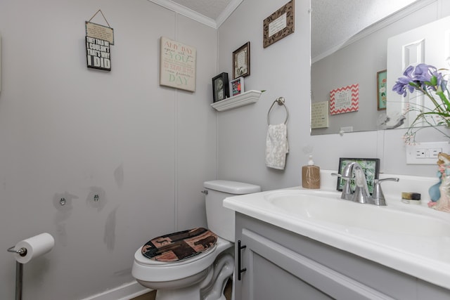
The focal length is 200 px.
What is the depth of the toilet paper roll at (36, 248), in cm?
99.1
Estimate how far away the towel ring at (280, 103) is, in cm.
125.0
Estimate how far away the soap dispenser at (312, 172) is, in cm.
100.9
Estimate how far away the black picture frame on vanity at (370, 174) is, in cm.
85.2
